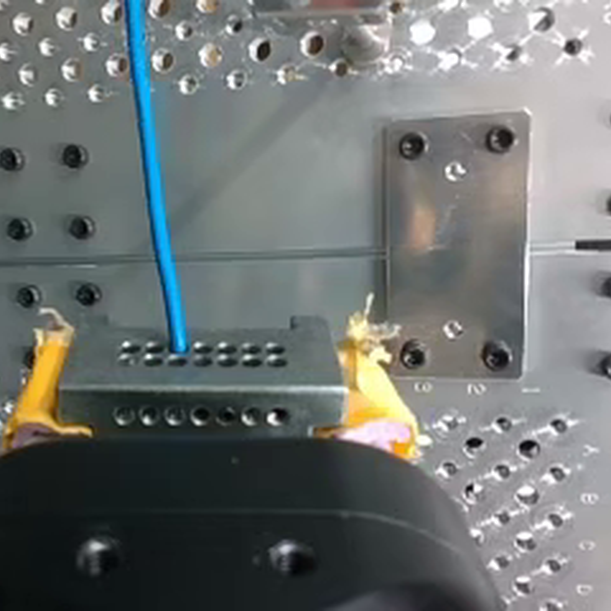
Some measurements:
how wide the small screwed plate at pixel 456,240 is in mm? Somewhere near 51 millimetres.
how long is the thing, the small screwed plate at pixel 456,240
(in mm) around 98 millimetres
i need the depth for the small screwed plate at pixel 456,240
(in mm) 292 millimetres or so.
